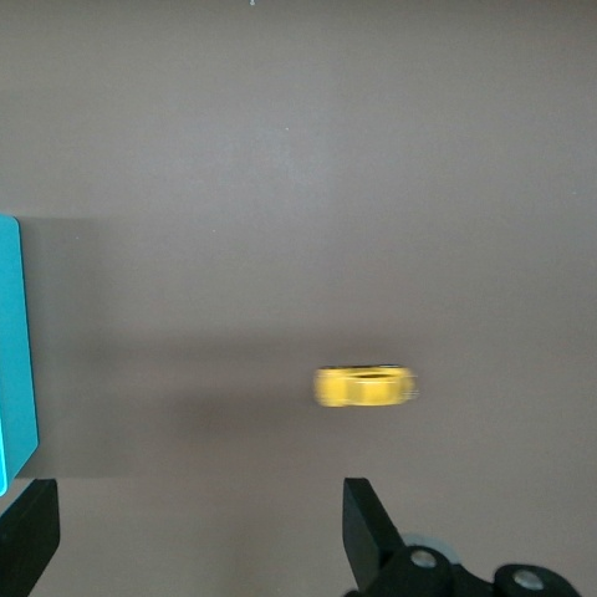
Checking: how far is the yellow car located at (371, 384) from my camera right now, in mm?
The camera is 553 millimetres from the yellow car located at (371, 384).
